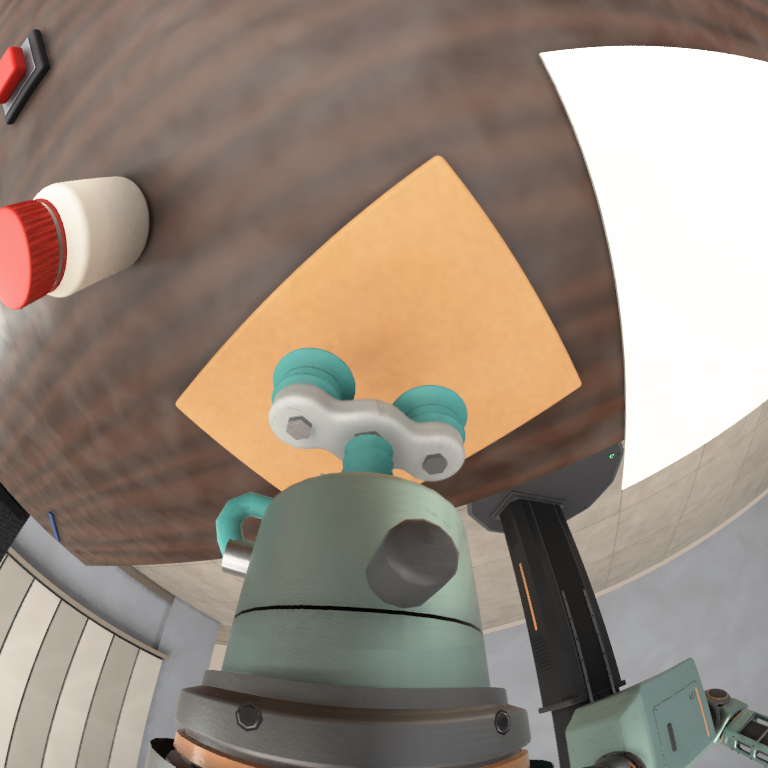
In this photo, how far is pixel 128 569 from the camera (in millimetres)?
1980

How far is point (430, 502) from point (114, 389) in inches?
10.44

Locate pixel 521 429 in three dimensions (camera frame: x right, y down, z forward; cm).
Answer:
(9.6, 3.2, 22.2)

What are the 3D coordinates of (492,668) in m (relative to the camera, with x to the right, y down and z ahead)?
(0.970, 2.543, 2.168)

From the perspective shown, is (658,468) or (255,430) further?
(658,468)

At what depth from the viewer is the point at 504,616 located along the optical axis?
7.339 feet

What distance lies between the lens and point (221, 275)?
6.62 inches

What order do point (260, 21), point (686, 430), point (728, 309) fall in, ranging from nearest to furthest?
1. point (260, 21)
2. point (728, 309)
3. point (686, 430)

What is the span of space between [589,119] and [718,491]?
2.891m

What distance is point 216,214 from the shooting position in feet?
0.492

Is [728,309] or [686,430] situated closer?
[728,309]

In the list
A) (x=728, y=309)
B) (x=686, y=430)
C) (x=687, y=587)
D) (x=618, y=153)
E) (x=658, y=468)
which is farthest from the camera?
(x=687, y=587)

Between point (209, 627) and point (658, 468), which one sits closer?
point (658, 468)

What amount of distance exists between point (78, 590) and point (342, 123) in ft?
10.380

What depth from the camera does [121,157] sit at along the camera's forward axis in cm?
12.5

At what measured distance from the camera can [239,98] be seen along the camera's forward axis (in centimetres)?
11.7

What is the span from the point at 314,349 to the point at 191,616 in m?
3.570

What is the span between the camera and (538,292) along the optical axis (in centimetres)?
17.2

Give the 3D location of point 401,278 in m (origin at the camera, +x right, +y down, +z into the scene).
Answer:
(0.008, -0.051, 0.159)

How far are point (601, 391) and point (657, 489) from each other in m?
1.945

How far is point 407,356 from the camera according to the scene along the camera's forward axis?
181 millimetres

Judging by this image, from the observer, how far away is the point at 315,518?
0.189 ft

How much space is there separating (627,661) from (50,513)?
3.539 metres
